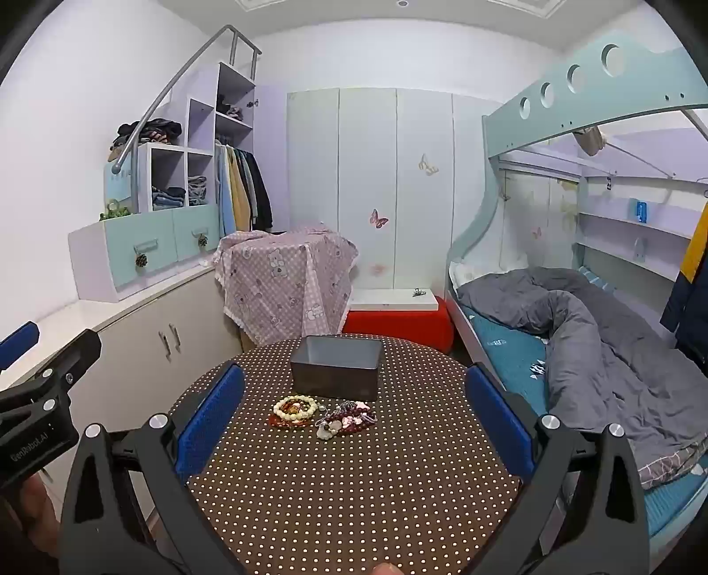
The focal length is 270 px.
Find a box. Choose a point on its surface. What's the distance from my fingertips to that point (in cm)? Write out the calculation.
Where the fingertips would meet: at (354, 364), depth ≈ 12.9 cm
Box: at (340, 368), depth ≈ 40.9 cm
Ahead = object depth - fingertip depth = 40.9 - 12.9 = 28.0 cm
Right of the fingertips ≈ -2.0 cm
Down from the fingertips ≈ 8.5 cm
Straight-line distance = √(ahead² + right² + down²) = √(28.0² + (-2.0)² + 8.5²) = 29.3 cm
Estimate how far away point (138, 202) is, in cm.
79.7
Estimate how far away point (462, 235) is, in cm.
176.2
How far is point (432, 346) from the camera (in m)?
1.665
